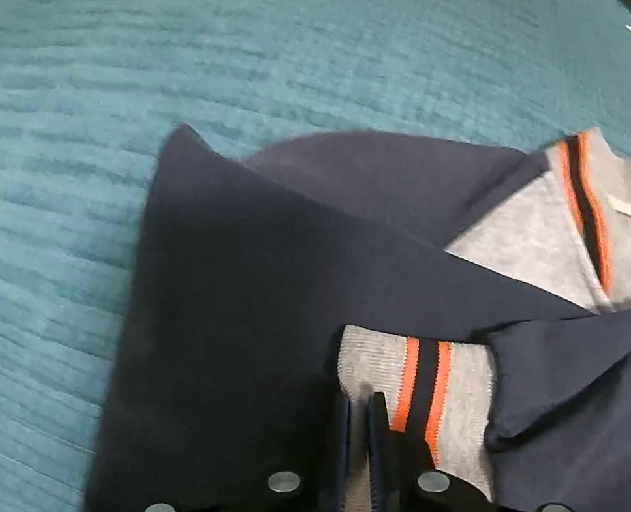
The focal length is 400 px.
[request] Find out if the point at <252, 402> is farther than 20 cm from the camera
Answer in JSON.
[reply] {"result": false}
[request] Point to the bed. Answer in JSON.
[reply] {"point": [52, 165]}
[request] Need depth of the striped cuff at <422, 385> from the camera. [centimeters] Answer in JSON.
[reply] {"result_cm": 13.0}
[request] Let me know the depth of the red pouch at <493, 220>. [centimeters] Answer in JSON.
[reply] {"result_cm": null}
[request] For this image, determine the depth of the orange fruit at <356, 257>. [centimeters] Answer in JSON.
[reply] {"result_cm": null}
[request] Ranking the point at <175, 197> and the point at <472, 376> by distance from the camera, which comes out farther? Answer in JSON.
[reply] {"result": "point at <175, 197>"}
